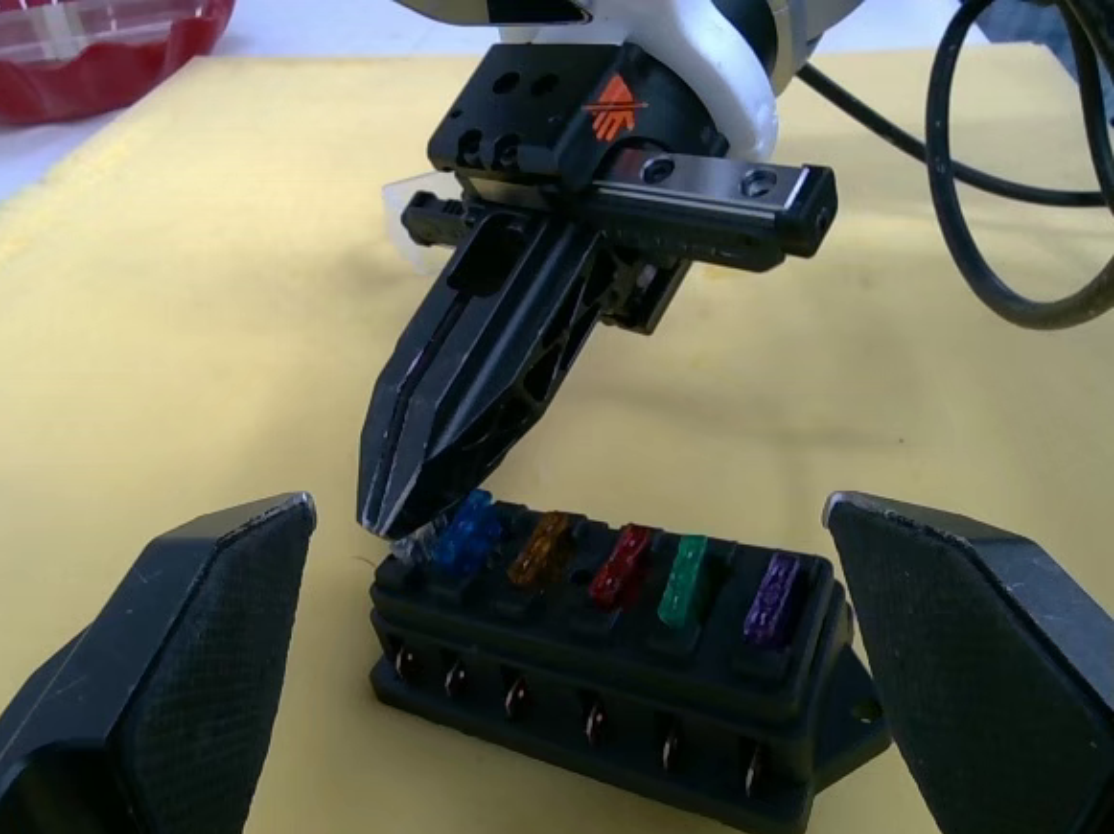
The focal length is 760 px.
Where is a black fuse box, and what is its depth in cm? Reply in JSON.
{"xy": [712, 723], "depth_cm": 13.1}
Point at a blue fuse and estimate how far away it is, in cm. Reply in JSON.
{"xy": [459, 555], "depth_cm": 15.2}
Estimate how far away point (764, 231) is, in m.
0.133
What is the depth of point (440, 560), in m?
0.152
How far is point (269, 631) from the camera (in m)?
0.086
